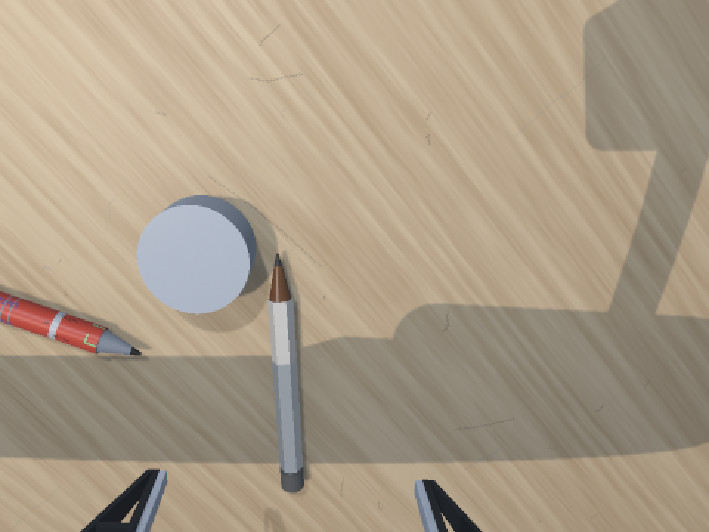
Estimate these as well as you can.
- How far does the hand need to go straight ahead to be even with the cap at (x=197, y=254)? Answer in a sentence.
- Counting only the direction the gripper points, the cap at (x=197, y=254) is ahead of the jaw tips by 6.3 centimeters.
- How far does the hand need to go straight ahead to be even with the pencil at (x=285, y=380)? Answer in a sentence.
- Counting only the direction the gripper points, the pencil at (x=285, y=380) is ahead of the jaw tips by 7.4 centimeters.
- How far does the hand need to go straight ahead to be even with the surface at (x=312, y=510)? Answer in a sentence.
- Counting only the direction the gripper points, the surface at (x=312, y=510) is ahead of the jaw tips by 8.5 centimeters.
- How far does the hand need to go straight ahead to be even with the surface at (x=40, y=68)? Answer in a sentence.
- Counting only the direction the gripper points, the surface at (x=40, y=68) is ahead of the jaw tips by 8.3 centimeters.
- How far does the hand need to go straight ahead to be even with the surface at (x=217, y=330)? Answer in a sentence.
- Counting only the direction the gripper points, the surface at (x=217, y=330) is ahead of the jaw tips by 8.4 centimeters.
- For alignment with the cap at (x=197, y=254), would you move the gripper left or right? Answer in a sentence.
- For alignment with the cap at (x=197, y=254), the direction of travel is left.
